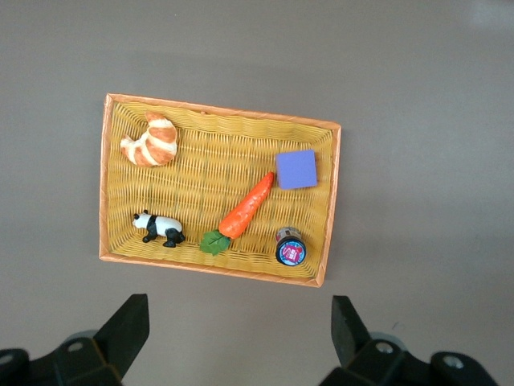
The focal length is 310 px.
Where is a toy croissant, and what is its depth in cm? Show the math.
Position in the image: (154, 149)
Edges: (134, 163), (171, 122)
Apparent size = sqrt((171 - 134)**2 + (163 - 122)**2) = 55 px
Physical size ~ 9.7 cm
Distance = focal length * physical size / apparent size = 310 * 9.7 / 55 = 54.7 cm
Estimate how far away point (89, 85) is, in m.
0.566
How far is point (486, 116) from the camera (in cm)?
57.3
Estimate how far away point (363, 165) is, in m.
0.582
